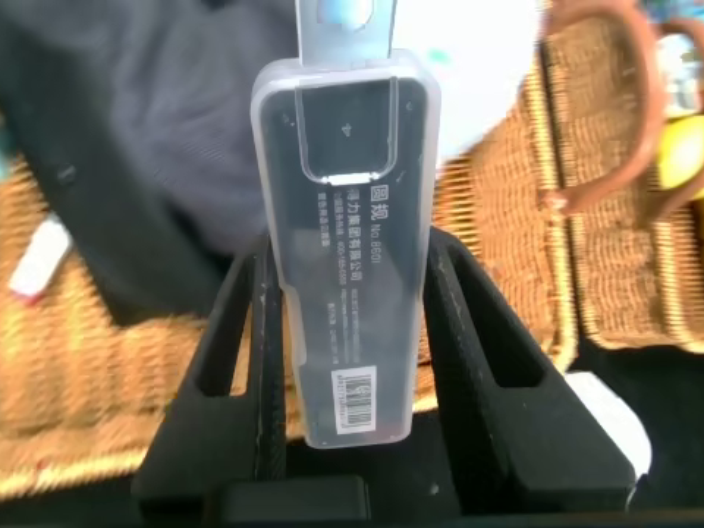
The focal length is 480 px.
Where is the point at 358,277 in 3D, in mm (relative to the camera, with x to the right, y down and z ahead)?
(1, 3, 110)

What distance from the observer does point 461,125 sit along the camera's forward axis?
21.6cm

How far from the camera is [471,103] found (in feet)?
0.679

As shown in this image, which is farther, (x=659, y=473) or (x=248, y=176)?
(x=659, y=473)

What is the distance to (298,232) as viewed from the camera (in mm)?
101

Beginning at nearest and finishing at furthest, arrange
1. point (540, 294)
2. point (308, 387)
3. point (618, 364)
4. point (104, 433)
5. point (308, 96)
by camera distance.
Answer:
point (308, 96)
point (308, 387)
point (104, 433)
point (540, 294)
point (618, 364)

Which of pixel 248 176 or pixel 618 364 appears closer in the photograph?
pixel 248 176

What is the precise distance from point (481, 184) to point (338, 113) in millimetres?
243

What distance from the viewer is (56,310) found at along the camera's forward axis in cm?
21.6

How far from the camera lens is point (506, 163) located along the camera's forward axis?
294 mm

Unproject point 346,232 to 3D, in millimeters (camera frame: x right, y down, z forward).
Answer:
(-1, -7, 102)

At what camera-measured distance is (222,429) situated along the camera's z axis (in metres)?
0.071

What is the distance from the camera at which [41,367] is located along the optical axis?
212 millimetres

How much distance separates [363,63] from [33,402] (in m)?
0.225

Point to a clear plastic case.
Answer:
[348,220]

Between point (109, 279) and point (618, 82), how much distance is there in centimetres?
33.9

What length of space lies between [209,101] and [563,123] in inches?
11.64

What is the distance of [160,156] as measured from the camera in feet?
0.547
